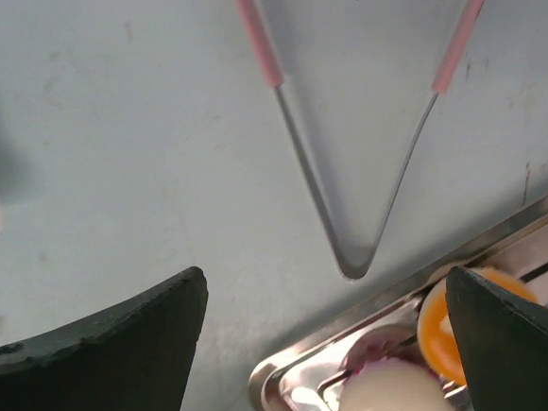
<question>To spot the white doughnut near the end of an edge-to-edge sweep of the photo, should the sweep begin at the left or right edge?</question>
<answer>left</answer>
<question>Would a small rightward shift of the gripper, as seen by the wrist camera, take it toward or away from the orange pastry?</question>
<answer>toward</answer>
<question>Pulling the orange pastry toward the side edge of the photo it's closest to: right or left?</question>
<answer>right</answer>
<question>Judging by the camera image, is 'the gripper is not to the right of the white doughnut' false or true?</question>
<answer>true</answer>
